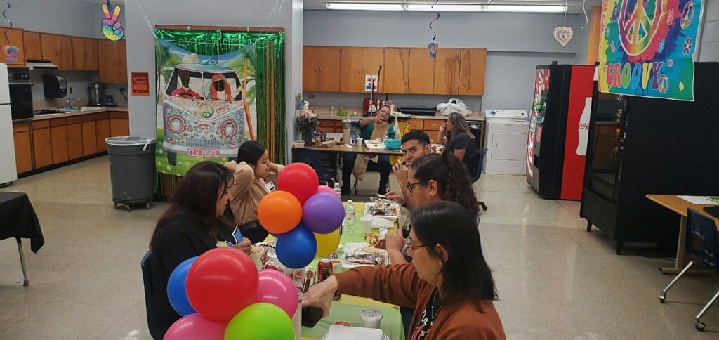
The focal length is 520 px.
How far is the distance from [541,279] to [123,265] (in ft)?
12.8

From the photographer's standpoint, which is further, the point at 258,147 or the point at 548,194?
the point at 548,194

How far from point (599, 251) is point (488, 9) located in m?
5.50

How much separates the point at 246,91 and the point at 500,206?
12.9ft

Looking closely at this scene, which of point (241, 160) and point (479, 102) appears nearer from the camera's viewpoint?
point (241, 160)

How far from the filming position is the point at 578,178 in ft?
25.9

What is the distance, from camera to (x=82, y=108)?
33.5ft

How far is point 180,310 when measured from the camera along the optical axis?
174 cm

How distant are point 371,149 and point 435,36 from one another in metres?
4.56

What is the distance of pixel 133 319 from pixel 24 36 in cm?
707

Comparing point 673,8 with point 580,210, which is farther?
point 580,210

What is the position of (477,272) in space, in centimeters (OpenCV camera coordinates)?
(36, 31, 158)

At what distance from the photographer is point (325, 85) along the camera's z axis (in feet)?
35.4

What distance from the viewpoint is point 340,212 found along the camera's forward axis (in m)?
2.61

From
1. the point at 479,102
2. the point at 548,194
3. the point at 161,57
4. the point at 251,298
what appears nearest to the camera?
the point at 251,298

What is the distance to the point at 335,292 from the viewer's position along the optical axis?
6.79 feet

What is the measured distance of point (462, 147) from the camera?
21.4 ft

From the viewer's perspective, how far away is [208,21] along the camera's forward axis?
21.9ft

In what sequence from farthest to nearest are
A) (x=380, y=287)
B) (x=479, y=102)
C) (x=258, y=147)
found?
(x=479, y=102), (x=258, y=147), (x=380, y=287)

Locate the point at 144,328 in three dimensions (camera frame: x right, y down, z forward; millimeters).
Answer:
(-1536, 1130, 3678)

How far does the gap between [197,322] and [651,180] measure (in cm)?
518

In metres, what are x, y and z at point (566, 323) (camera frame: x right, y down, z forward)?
(1.60, 1.18, 3.97)

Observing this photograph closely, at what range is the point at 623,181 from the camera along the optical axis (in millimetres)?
5359
